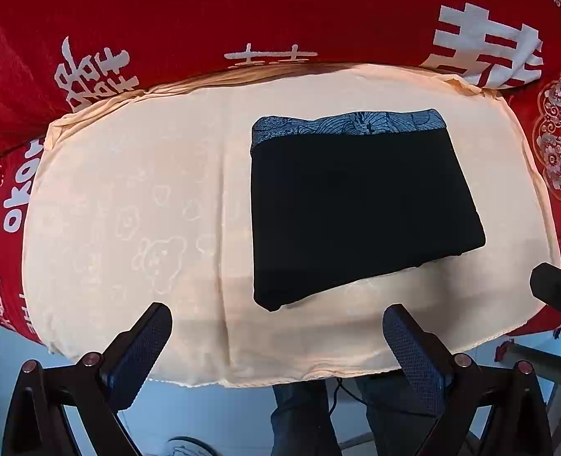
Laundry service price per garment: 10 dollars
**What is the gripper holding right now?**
Nothing

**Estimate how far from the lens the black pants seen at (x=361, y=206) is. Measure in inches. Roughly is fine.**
10

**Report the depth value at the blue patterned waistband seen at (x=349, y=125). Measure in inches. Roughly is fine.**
11

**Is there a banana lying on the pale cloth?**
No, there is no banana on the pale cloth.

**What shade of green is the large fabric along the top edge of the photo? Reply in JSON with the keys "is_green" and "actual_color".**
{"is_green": false, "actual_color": "red"}

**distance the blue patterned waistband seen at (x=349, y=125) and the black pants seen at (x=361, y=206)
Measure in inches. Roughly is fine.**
4

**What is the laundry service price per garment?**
10 dollars

